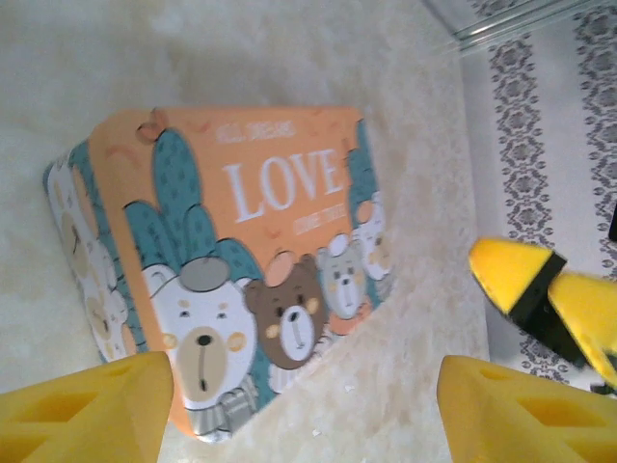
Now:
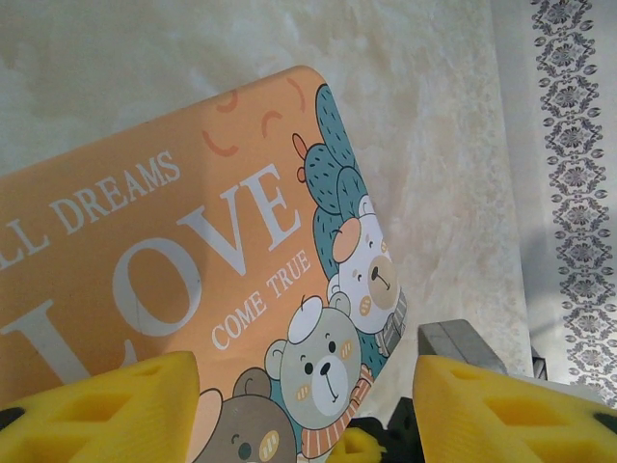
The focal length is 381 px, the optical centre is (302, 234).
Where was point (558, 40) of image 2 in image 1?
[517, 141]
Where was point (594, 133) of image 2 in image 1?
[545, 215]
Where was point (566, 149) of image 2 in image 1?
[523, 225]
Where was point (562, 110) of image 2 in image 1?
[520, 194]
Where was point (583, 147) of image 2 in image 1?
[537, 225]
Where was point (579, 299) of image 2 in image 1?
[537, 359]
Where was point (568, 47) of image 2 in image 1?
[524, 146]
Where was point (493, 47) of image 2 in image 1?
[466, 138]
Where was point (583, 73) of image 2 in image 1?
[536, 167]
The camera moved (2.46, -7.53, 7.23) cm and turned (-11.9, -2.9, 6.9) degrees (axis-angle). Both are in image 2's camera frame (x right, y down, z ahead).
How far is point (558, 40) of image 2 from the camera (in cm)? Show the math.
Match in image 1: (517, 141)
Lens distortion: small
Without the rotation = (517, 141) rotated by (11.9, 2.9, -6.9) degrees = (544, 16)
Parallax in y = 16 - 40 = -24 px
Pixels from centre = 16 - 234 = -218 px
Depth = (focal length * move down - pixels from centre * move ahead) / parallax = (381 * (-7.53) - (-218) * 7.23) / (-24) = (-2868.93 - (-1576.14)) / (-24) = -1292.79 / (-24) = 53.9 cm
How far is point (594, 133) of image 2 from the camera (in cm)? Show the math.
Match in image 1: (545, 215)
Lens distortion: small
Without the rotation = (545, 215) rotated by (11.9, 2.9, -6.9) degrees = (575, 98)
Parallax in y = 98 - 133 = -35 px
Pixels from centre = 98 - 234 = -136 px
Depth = (focal length * move down - pixels from centre * move ahead) / parallax = (381 * (-7.53) - (-136) * 7.23) / (-35) = (-2868.93 - (-983.28)) / (-35) = -1885.65 / (-35) = 53.9 cm
